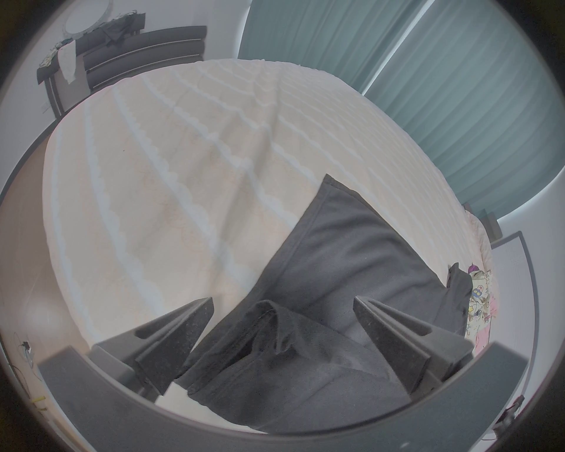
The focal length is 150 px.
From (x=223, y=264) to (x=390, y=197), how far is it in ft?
1.02

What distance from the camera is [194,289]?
0.358ft

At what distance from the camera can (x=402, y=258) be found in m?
0.20

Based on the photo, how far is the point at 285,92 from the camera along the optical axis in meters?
0.32

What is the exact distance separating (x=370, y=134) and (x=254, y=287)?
0.51 metres

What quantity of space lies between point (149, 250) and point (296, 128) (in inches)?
11.09

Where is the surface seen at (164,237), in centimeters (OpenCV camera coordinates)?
(-10.5, 1.0, 11.6)

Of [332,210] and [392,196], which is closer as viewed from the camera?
[332,210]

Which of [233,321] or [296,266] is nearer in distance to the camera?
[233,321]

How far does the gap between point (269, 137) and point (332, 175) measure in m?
0.11

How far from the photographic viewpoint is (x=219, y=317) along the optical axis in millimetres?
107

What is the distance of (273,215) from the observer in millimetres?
161

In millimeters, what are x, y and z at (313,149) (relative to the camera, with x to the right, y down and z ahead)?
(54, -128, 237)

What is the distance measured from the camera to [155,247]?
0.11m

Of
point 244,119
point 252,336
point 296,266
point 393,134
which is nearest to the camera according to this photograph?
point 252,336

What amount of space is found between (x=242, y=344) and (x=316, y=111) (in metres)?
0.45

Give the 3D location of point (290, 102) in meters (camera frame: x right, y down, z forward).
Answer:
(0.020, -0.286, 0.295)

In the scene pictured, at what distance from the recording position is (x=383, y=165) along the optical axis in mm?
317

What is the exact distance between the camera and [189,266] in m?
0.12

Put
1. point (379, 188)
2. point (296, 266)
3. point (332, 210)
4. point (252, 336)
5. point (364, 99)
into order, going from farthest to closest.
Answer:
1. point (364, 99)
2. point (379, 188)
3. point (332, 210)
4. point (296, 266)
5. point (252, 336)

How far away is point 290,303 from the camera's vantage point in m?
0.12

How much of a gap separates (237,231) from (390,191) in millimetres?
311

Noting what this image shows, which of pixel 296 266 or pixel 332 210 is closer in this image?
pixel 296 266
